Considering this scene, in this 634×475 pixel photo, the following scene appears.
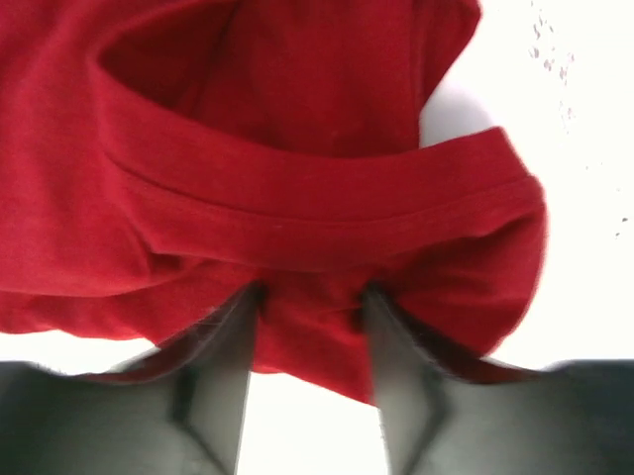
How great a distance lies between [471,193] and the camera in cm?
12.4

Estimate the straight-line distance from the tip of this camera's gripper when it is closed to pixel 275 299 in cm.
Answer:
1.5

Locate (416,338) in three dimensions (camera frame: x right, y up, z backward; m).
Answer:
(0.024, -0.023, -0.090)

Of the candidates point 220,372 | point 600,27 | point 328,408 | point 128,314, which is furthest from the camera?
point 328,408

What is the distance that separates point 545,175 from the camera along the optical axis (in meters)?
0.138

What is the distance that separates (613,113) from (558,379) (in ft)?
0.437

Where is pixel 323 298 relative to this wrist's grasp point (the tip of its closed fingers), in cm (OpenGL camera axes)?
(0.5, -0.2, 0.0)

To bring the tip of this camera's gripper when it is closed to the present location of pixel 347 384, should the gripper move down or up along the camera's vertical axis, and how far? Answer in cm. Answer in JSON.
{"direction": "down", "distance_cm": 3.9}

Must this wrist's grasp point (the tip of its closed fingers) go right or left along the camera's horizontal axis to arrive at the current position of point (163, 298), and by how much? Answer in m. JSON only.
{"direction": "left", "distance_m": 0.061}

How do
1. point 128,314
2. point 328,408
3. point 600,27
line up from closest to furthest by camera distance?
point 600,27 < point 128,314 < point 328,408

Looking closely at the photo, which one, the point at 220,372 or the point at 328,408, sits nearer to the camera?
the point at 220,372

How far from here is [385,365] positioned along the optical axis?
102 millimetres

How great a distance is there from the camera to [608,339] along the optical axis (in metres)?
0.158

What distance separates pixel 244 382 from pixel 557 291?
0.126 meters

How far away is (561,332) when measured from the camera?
0.522 feet

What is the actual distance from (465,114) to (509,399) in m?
0.114

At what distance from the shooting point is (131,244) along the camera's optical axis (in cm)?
14.0

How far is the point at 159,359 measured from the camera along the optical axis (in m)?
0.078

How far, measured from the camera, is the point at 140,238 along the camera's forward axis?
0.453 ft

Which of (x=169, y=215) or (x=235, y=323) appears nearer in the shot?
(x=235, y=323)

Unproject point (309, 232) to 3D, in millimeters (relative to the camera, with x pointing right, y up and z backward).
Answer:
(-2, 2, -130)

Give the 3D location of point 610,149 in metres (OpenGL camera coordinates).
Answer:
(0.102, 0.031, -0.132)

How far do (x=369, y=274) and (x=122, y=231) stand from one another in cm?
9.1

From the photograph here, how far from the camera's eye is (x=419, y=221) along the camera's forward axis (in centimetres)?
12.7

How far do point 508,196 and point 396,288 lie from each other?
0.051 metres

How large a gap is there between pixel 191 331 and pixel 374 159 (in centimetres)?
7.7

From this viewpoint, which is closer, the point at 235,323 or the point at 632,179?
the point at 235,323
